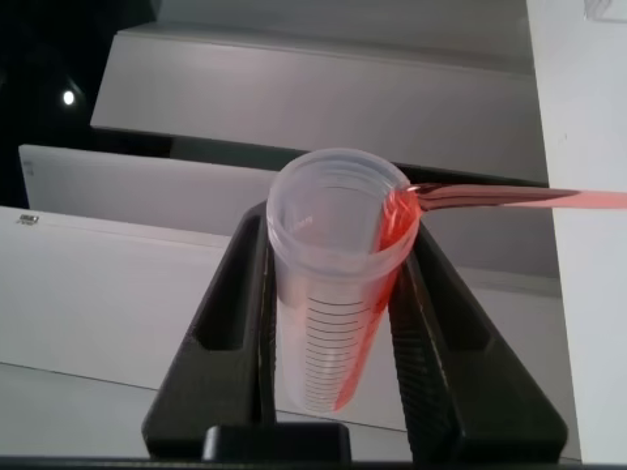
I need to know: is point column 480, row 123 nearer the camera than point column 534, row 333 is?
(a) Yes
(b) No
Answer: b
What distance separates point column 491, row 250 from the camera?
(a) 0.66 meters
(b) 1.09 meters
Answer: b
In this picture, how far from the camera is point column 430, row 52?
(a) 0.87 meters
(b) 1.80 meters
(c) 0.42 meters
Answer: b
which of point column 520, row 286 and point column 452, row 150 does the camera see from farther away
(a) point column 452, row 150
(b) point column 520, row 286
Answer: a
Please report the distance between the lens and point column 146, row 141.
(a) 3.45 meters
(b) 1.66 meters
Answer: b
